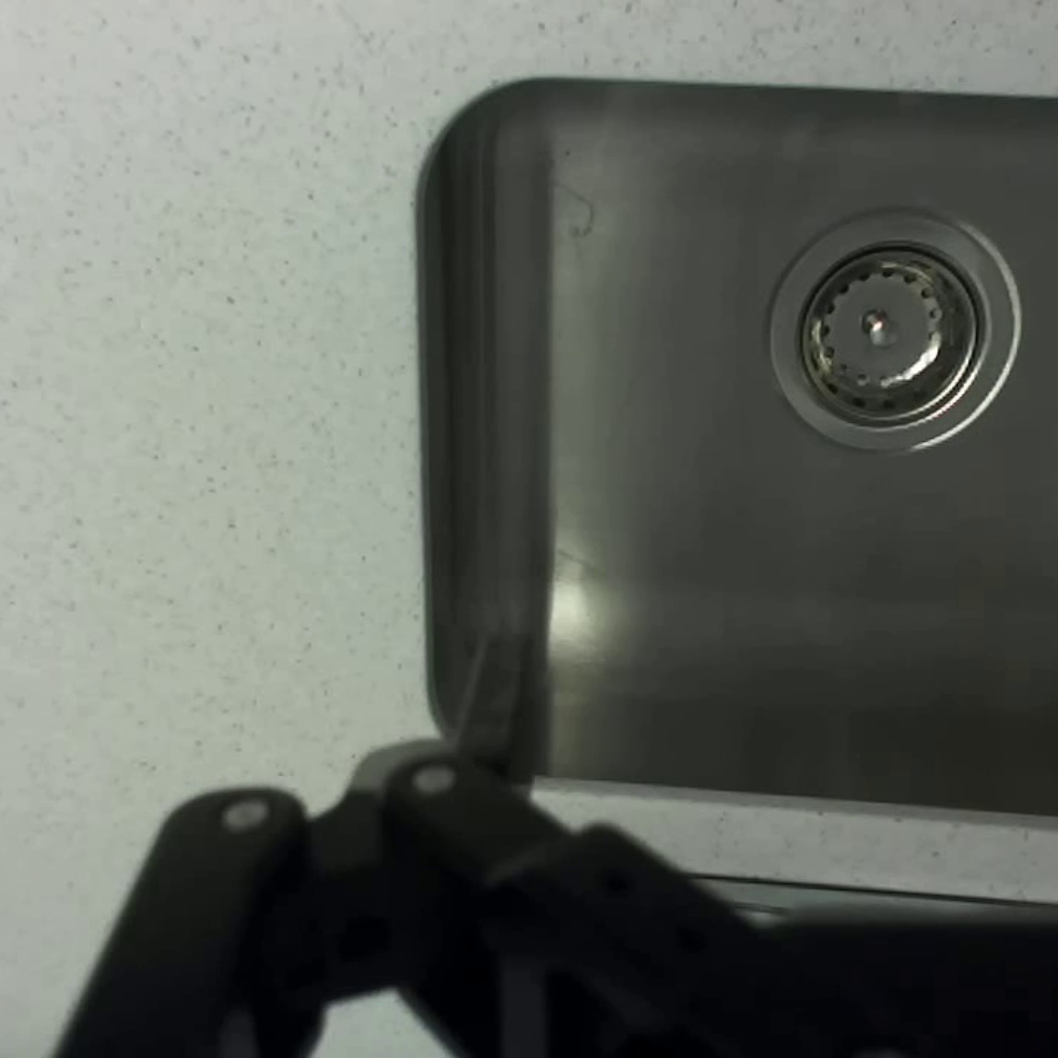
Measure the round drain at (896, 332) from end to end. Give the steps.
True size ≈ 11.7 cm
Edges: (772, 332), (1017, 332)
Size in the image = 1017 - 772 = 245 px
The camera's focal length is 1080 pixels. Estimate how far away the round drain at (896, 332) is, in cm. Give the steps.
Depth = focal length · true size / size in the image = 1080 · 11.7 / 245 = 51.6 cm
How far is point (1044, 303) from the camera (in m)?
0.51
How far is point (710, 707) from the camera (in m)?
0.56
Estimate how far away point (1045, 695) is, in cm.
55.6
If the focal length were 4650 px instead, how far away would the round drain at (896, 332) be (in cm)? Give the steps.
Depth = focal length · true size / size in the image = 4650 · 11.7 / 245 = 222.1 cm
